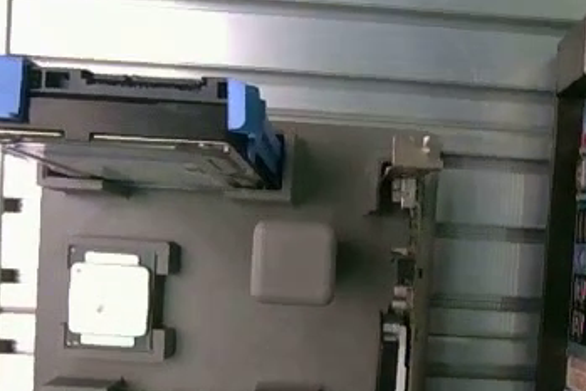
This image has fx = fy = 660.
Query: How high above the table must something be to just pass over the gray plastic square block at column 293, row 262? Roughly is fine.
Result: Measured up from the table, the highest point of the gray plastic square block at column 293, row 262 is at 0.15 meters.
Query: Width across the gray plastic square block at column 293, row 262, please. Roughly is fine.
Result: Edge to edge, the gray plastic square block at column 293, row 262 spans 0.03 meters.
